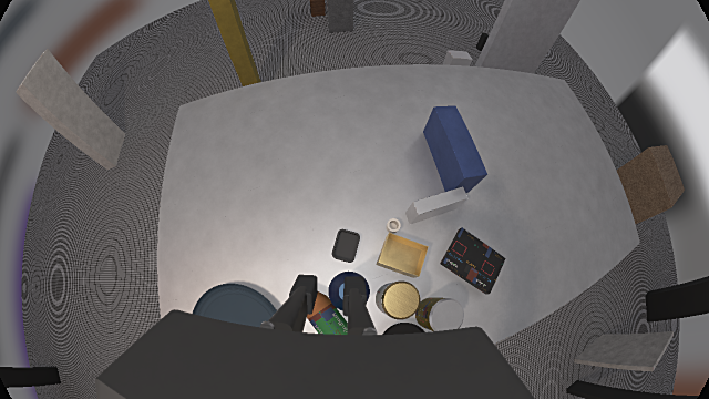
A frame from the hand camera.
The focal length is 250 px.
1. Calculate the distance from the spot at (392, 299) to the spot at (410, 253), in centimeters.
16.3cm
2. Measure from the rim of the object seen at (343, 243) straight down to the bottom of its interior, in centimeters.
0.8cm
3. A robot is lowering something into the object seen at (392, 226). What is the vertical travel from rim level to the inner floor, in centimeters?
1.8cm
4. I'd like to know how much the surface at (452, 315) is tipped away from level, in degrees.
0°
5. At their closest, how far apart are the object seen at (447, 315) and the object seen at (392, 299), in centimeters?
2.5cm
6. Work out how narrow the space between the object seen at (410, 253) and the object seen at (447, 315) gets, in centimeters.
5.6cm
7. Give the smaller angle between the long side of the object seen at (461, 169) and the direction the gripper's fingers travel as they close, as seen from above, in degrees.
78°
